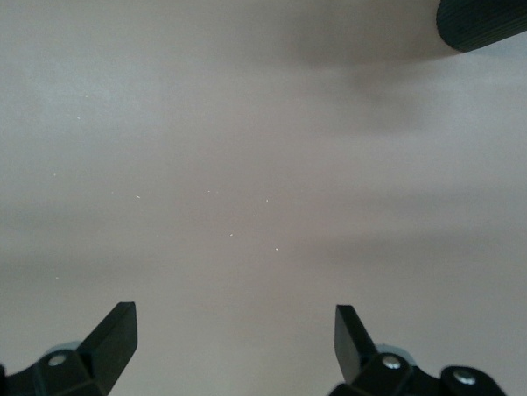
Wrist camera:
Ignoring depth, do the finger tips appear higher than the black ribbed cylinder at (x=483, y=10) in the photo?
No.
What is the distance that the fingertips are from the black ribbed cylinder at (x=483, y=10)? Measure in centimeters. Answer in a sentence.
That's about 43.5 centimeters.
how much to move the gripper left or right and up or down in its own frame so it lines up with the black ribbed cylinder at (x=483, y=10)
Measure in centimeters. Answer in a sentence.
Shift 26.8 centimeters to the right and 23.7 centimeters up.
